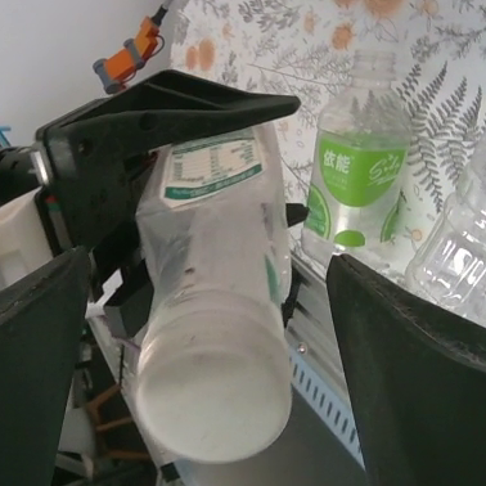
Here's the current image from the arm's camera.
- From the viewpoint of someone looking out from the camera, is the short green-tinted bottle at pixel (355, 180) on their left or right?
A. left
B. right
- B.
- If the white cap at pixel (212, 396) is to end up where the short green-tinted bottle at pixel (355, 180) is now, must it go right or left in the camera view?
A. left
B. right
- B.
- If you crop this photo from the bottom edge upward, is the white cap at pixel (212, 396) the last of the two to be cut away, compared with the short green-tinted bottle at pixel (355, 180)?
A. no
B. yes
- A.
